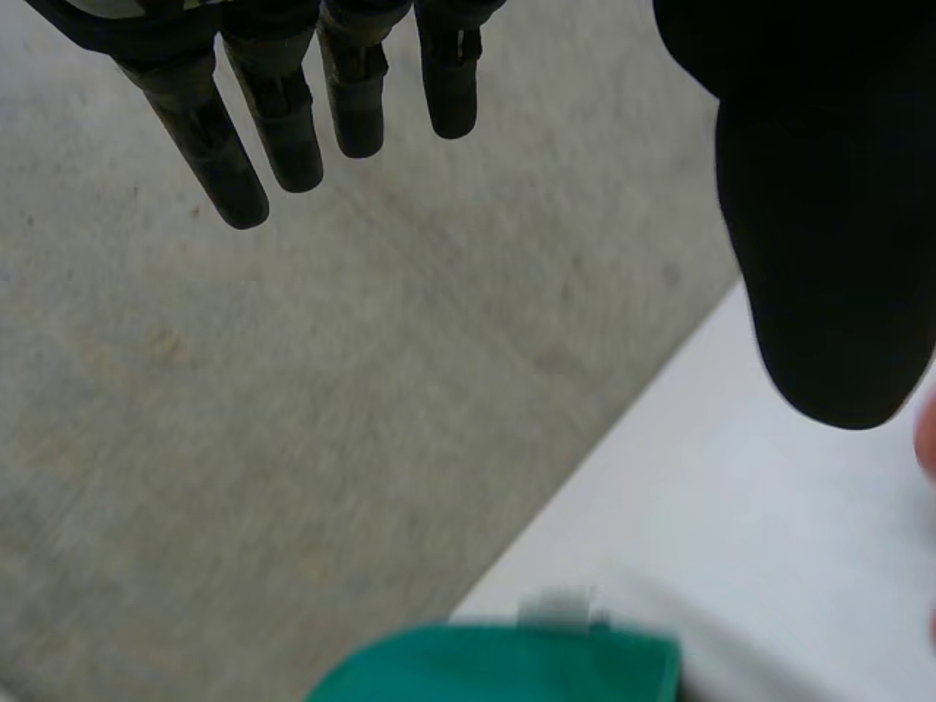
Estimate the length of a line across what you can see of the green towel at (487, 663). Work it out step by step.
Physical size ≈ 19.5 cm
Opposite edges: (341, 663), (679, 663)
Size in the image = 679 - 341 = 338 px
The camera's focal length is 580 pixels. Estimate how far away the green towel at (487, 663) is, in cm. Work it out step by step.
Distance = focal length * physical size / size in the image = 580 * 19.5 / 338 = 33.5 cm
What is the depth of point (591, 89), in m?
0.693
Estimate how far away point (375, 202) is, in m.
0.630
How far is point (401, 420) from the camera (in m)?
0.624
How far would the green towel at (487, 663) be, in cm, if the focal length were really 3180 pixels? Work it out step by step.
Distance = focal length * physical size / size in the image = 3180 * 19.5 / 338 = 183.5 cm
